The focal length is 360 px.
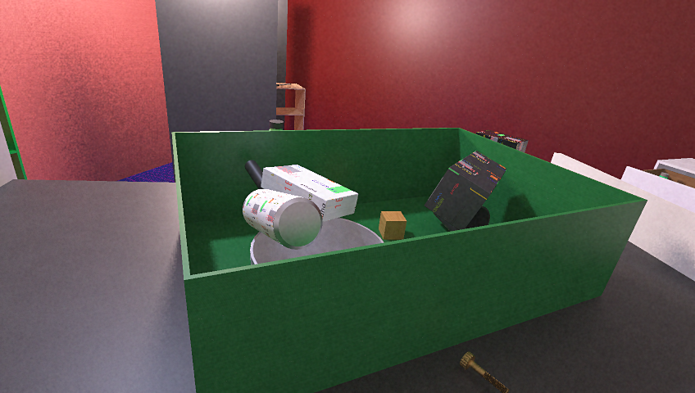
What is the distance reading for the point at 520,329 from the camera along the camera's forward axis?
490 millimetres

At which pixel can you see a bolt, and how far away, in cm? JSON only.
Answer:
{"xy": [483, 373], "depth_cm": 40.3}

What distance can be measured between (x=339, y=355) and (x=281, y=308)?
0.101 m

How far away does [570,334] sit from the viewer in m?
0.491

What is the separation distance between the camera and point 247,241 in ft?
2.019

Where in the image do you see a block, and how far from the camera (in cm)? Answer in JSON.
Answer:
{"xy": [392, 225], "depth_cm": 65.8}

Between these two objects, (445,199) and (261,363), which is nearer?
(261,363)

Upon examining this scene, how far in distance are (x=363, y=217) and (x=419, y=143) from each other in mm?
212

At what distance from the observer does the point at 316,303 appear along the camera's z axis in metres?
0.324

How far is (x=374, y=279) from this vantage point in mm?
342

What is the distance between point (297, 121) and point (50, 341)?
2253 millimetres

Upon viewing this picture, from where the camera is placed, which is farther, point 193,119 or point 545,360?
point 193,119

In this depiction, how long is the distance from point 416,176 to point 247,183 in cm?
38.4

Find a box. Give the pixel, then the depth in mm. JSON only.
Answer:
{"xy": [465, 189], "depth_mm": 505}

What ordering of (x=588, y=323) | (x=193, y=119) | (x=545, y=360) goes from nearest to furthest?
1. (x=545, y=360)
2. (x=588, y=323)
3. (x=193, y=119)

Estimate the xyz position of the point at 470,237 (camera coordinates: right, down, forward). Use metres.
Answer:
(0.128, 0.042, 0.376)

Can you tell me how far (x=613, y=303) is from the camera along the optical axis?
564 millimetres

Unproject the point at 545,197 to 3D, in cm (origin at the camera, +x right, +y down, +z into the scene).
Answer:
(35.6, 0.2, 64.8)

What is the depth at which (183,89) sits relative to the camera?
2.004 metres

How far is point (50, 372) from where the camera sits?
36.6 centimetres
